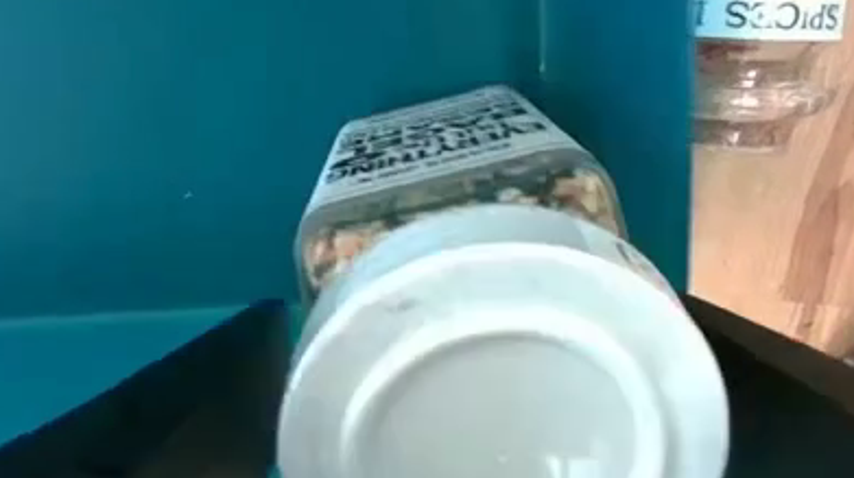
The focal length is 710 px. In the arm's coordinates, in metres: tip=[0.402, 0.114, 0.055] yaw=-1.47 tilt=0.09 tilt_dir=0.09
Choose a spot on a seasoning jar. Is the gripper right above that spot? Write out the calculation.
Seasoning jar: pixel (472, 149)
Going straight down, the gripper lands at: (477, 323)
Error right in the image ≈ 0.000 m
Error up in the image ≈ 0.025 m
Image right, in the arm's axes = (cos(yaw), sin(yaw)) = (cos(-1.47), sin(-1.47)) = (0.101, -0.995)
Image up, in the arm's axes = (-sin(yaw), cos(yaw)) = (0.995, 0.101)
Move = error right × image right + error up × image up = 0.000 × (0.101, -0.995) + 0.025 × (0.995, 0.101) = (0.025, 0.003) m
New position = tip + move = (0.402, 0.114) + (0.025, 0.003) = (0.427, 0.117) m
Length of the move = √(0.025² + 0.003²) = 0.025 m
Lined up (within 0.02 m)? 0.025 ≥ 0.02, so no
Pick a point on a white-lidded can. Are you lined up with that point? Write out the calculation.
White-lidded can: pixel (505, 409)
Going straight down, the gripper lands at: (477, 323)
Error right in the image ≈ -0.001 m
Error up in the image ≈ 0.009 m (measured in the arm's xy plane; from this camera angle, the point appears below the landing spot)
Image right, in the arm's axes = (cos(yaw), sin(yaw)) = (cos(-1.47), sin(-1.47)) = (0.101, -0.995)
Image up, in the arm's axes = (-sin(yaw), cos(yaw)) = (0.995, 0.101)
Move = error right × image right + error up × image up = -0.001 × (0.101, -0.995) + 0.009 × (0.995, 0.101) = (0.009, 0.002) m
New position = tip + move = (0.402, 0.114) + (0.009, 0.002) = (0.411, 0.116) m
Length of the move = √(0.009² + 0.002²) = 0.009 m
Lined up (within 0.02 m)? 0.009 < 0.02, so yes
